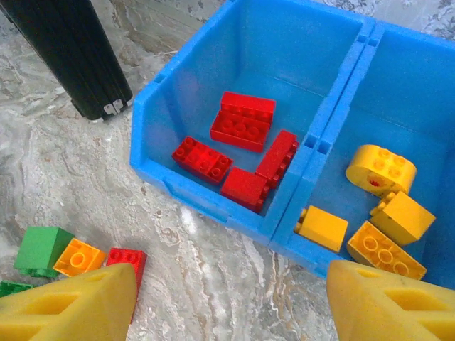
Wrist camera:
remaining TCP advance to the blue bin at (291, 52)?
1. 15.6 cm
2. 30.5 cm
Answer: 2. 30.5 cm
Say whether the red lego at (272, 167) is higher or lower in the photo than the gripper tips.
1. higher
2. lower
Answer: 1. higher
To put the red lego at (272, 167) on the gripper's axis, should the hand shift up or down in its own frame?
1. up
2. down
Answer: 2. down
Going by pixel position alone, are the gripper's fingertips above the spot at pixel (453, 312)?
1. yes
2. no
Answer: 1. yes
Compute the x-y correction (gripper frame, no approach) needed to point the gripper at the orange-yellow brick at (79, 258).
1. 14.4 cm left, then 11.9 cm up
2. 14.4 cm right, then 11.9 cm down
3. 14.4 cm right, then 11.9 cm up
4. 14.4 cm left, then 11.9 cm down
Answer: 4. 14.4 cm left, then 11.9 cm down
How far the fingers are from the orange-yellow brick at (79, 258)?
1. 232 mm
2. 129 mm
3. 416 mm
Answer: 1. 232 mm
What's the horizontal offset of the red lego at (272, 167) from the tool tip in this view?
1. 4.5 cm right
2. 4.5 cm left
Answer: 1. 4.5 cm right
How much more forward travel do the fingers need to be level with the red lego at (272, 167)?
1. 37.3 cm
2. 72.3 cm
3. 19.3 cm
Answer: 3. 19.3 cm
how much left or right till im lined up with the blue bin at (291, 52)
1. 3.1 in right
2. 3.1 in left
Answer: 1. 3.1 in right
